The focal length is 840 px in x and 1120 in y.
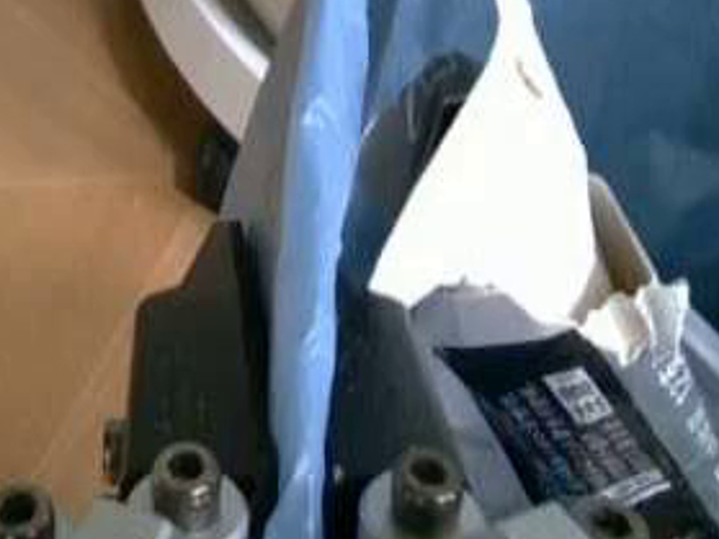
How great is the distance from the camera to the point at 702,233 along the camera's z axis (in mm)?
238

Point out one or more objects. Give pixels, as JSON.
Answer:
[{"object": "dark wrapper", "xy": [596, 426]}]

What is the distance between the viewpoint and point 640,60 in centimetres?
21.6

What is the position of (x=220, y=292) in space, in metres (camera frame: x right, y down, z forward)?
(-0.020, 0.003, 0.117)

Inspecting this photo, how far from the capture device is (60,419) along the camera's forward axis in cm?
47.0

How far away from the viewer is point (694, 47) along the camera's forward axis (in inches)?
8.45

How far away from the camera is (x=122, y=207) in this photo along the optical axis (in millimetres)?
551

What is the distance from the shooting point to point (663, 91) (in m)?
0.222

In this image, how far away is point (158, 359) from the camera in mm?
106

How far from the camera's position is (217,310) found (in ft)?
0.371
